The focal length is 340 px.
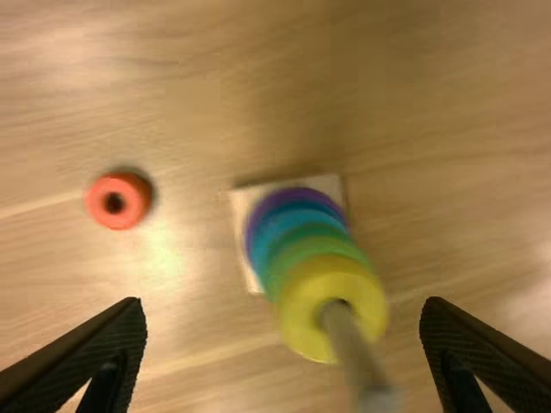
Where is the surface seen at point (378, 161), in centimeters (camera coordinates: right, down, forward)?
(8.2, -3.6, 27.5)

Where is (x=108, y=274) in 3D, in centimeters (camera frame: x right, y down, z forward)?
(-13.7, 5.7, 27.0)

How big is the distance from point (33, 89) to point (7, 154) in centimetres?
5.2

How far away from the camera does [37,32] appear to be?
23.0 centimetres

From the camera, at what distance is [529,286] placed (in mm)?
316

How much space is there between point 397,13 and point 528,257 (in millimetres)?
248

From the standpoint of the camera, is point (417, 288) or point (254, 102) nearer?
point (254, 102)

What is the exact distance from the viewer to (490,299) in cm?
31.4

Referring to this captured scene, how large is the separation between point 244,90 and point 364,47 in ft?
0.322

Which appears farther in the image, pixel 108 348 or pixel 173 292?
pixel 173 292

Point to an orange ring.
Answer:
[132,186]

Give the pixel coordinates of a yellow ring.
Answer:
(294, 314)

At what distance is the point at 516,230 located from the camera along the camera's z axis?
30.3cm

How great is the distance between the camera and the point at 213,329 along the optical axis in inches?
11.38

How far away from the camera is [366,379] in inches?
4.05

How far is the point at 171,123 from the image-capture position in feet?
0.826

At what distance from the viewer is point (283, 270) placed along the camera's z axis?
159mm

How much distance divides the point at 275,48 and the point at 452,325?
228 millimetres

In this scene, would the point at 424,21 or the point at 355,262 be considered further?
the point at 424,21

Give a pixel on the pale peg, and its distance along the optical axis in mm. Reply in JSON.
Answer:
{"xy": [346, 338], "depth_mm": 122}
